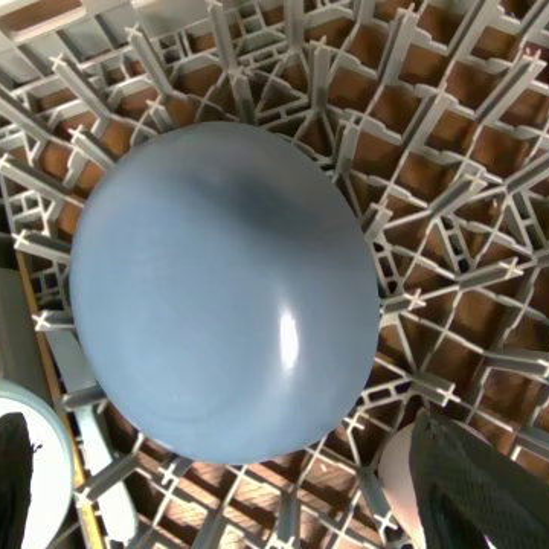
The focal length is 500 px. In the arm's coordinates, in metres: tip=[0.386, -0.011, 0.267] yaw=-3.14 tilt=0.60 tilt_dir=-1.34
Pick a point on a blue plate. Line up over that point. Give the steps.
Blue plate: pixel (221, 290)
Going straight down, the gripper lands at: (271, 392)
Offset right in the image ≈ -0.022 m
Offset up in the image ≈ 0.048 m
Image right, in the arm's axes = (cos(yaw), sin(yaw)) = (cos(-3.14), sin(-3.14)) = (-1.000, -0.002)
Image up, in the arm's axes = (-sin(yaw), cos(yaw)) = (0.002, -1.000)
Move = offset right × image right + offset up × image up = -0.022 × (-1.000, -0.002) + 0.048 × (0.002, -1.000) = (0.022, -0.048) m
Goal = tip + move = (0.386, -0.011) + (0.022, -0.048) = (0.408, -0.059) m
Distance to move = √(0.022² + (-0.048)²) = 0.053 m
Already lined up (within 0.02 m)? 0.053 ≥ 0.02, so no
